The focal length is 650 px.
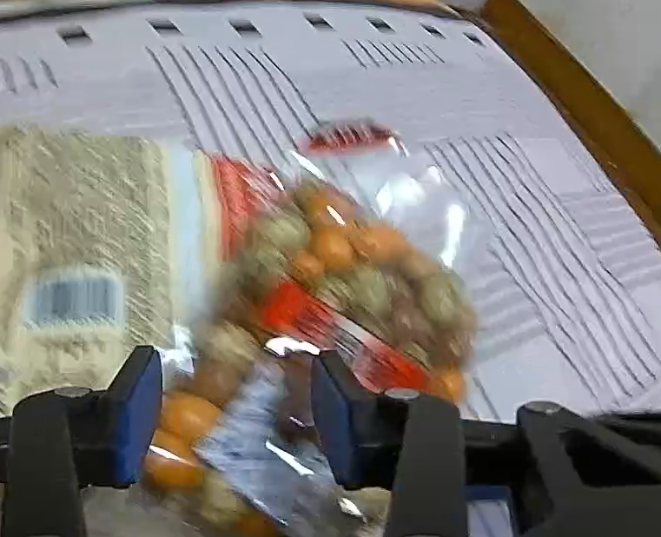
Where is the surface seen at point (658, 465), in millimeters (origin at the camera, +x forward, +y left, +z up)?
(80, -47, -28)

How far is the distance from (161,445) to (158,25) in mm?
283

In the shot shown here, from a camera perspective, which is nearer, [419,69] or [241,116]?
[241,116]

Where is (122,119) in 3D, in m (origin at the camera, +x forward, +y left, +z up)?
(0.293, 0.098, 0.071)

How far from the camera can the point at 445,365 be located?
220 mm

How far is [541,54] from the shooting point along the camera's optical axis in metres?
1.61

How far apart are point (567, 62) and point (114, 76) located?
4.950 ft

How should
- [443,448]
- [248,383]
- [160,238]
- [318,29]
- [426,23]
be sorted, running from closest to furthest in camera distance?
[443,448]
[248,383]
[160,238]
[318,29]
[426,23]

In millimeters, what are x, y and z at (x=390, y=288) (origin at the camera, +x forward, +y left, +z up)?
(226, -21, -7)

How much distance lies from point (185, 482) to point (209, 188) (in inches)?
4.85

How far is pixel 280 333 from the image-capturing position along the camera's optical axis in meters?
0.19

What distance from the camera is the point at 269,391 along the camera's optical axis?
0.18m

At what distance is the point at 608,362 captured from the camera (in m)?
0.32

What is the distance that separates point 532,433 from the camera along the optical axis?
9.6 centimetres

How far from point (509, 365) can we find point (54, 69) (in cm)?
26.8

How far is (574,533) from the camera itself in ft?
0.21

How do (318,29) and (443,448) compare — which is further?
(318,29)

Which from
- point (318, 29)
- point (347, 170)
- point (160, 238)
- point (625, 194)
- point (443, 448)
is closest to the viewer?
point (443, 448)

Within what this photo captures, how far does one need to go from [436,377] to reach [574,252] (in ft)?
0.63

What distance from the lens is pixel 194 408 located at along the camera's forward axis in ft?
0.53

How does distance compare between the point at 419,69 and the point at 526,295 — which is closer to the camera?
the point at 526,295

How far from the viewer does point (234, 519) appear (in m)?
0.15

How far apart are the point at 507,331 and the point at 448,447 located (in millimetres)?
227
